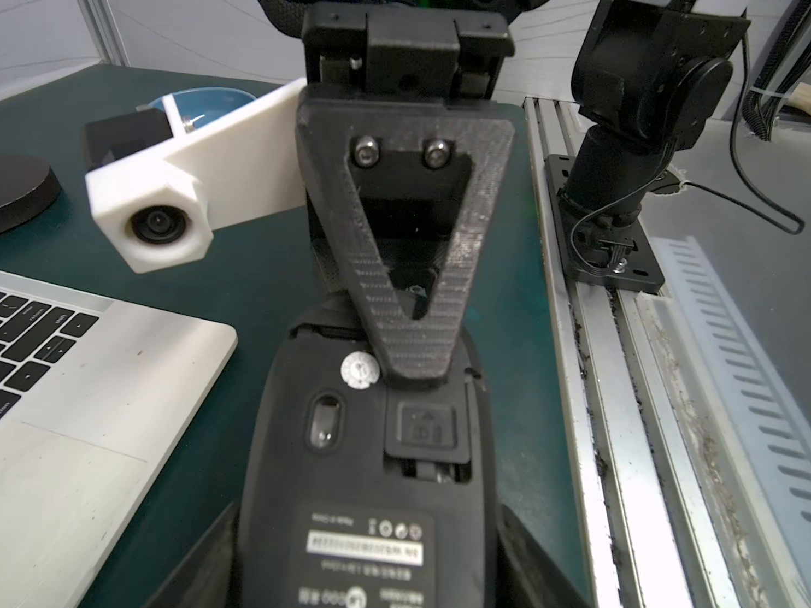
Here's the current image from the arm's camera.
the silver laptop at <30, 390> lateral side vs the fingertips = left
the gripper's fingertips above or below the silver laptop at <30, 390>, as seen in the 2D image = below
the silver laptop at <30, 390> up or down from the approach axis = down
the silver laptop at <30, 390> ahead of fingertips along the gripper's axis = 9.8 cm
